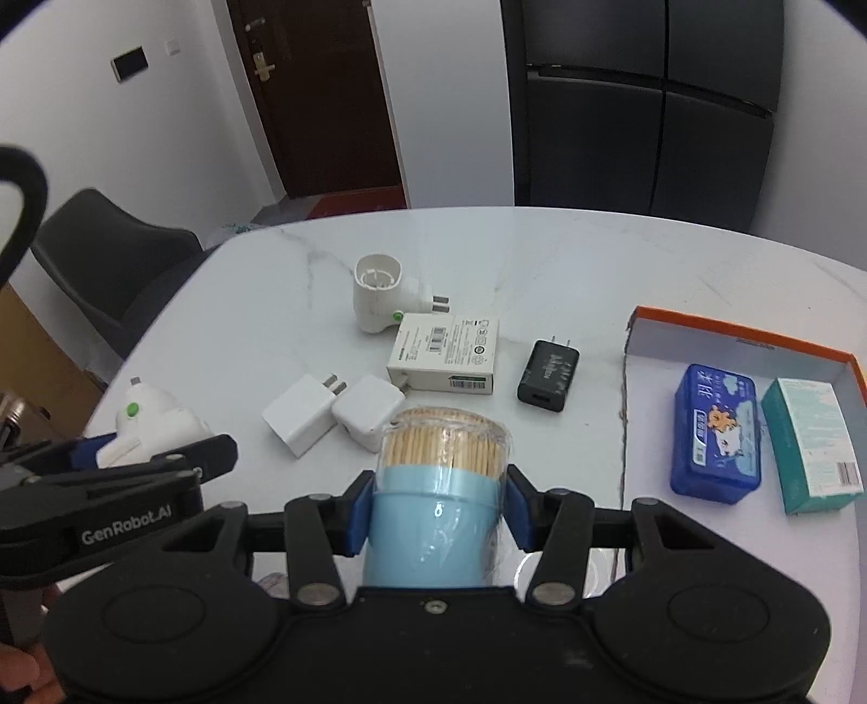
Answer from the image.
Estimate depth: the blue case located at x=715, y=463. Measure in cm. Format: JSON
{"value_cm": 19.7}

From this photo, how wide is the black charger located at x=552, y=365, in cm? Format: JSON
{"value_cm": 3.3}

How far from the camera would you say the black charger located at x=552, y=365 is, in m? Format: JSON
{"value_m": 0.277}

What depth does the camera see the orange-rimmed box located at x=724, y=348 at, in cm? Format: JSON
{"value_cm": 25.7}

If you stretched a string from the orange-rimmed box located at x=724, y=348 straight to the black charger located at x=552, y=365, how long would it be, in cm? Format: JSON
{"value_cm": 14.5}

